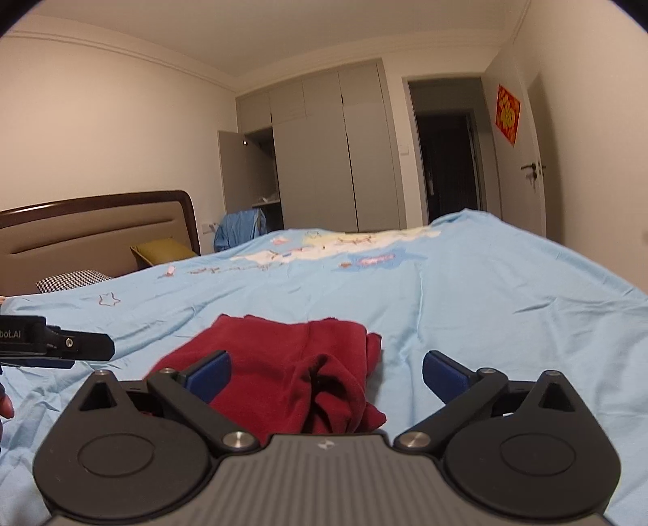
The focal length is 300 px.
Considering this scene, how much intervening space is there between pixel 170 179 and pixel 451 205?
3612 mm

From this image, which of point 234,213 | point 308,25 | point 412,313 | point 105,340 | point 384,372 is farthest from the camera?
point 234,213

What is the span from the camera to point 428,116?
3.552 m

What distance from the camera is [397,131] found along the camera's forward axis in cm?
265.4

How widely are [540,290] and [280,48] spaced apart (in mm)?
3322

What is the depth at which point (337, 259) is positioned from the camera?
3.300ft

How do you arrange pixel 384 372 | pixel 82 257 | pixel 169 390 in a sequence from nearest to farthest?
pixel 169 390
pixel 384 372
pixel 82 257

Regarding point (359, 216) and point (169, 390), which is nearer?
point (169, 390)

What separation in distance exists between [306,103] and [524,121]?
221.9 cm

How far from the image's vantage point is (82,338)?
0.428 feet

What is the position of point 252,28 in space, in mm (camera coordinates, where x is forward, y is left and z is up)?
(1990, 680, 2339)

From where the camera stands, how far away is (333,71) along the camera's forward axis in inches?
105.00

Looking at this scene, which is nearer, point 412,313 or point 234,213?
point 412,313

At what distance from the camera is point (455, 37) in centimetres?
209.2

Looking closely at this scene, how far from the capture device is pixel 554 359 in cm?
26.3

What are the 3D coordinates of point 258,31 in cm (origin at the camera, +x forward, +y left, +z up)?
(205.9, 64.4, 236.0)

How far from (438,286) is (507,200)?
2.411 meters

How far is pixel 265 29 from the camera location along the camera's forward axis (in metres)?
2.048

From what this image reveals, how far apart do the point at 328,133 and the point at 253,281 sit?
2550mm

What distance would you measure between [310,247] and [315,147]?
1915 millimetres

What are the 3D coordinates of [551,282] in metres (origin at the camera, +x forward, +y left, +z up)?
(0.444, -0.420, -0.005)

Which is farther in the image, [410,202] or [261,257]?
[410,202]

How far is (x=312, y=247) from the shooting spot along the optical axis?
148.1 centimetres
